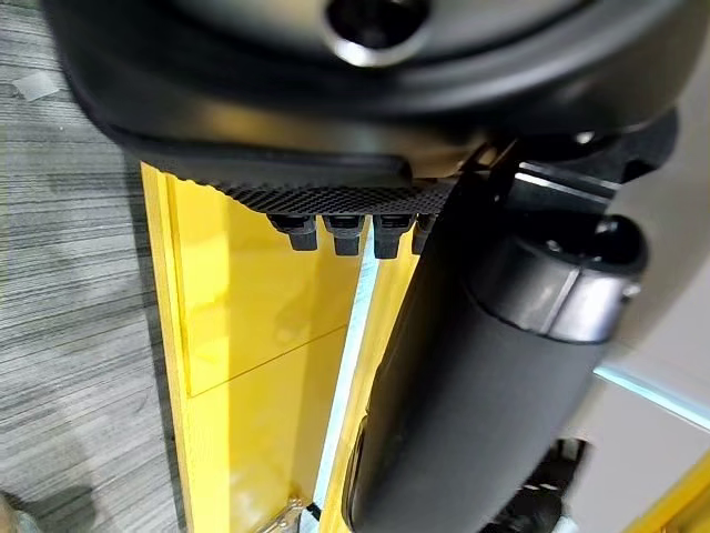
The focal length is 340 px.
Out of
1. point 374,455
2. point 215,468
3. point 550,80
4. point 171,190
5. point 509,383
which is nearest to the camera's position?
point 550,80

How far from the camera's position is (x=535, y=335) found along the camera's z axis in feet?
0.21

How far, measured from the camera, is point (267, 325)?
2.389ft

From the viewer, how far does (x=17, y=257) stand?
1.787ft

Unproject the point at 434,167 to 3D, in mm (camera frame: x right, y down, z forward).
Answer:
(12, -22, 64)

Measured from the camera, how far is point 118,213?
63.0cm

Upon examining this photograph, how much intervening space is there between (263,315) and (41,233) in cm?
38.6

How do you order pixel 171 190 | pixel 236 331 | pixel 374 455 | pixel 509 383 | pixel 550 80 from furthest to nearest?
pixel 236 331 > pixel 171 190 > pixel 374 455 > pixel 509 383 > pixel 550 80

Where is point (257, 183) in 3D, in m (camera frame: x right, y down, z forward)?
(-0.024, -0.020, 0.071)

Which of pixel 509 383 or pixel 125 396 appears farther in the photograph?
pixel 125 396

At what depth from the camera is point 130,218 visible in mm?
649

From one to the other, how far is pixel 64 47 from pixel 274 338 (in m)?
0.76

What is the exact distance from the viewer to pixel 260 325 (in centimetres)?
71.0

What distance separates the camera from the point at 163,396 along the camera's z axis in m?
0.89

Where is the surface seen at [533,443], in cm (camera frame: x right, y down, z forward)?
(3.7, 3.7, 7.7)

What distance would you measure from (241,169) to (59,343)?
83.5 cm

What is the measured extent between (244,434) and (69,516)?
48.4cm

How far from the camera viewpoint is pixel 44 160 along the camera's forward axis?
520 millimetres

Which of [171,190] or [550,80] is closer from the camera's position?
[550,80]

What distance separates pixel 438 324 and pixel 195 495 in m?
0.95

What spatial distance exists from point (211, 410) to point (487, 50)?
0.80 meters

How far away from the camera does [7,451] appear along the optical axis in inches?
25.63
